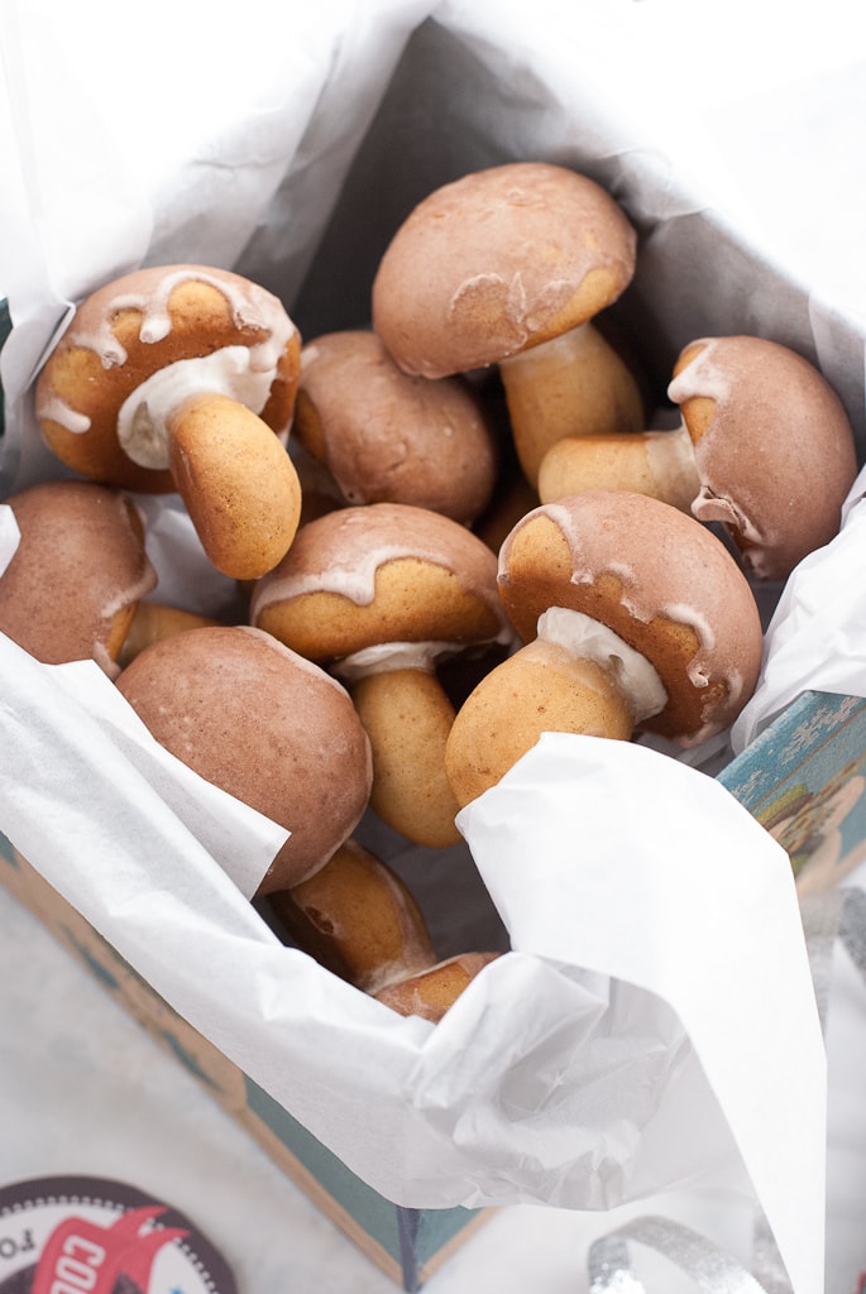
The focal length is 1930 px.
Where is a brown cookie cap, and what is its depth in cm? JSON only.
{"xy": [259, 736], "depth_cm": 29.7}
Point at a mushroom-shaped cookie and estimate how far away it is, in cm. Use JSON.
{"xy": [390, 638], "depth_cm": 31.5}
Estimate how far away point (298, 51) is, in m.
0.346
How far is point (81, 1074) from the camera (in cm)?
36.6
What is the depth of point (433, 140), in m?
0.379
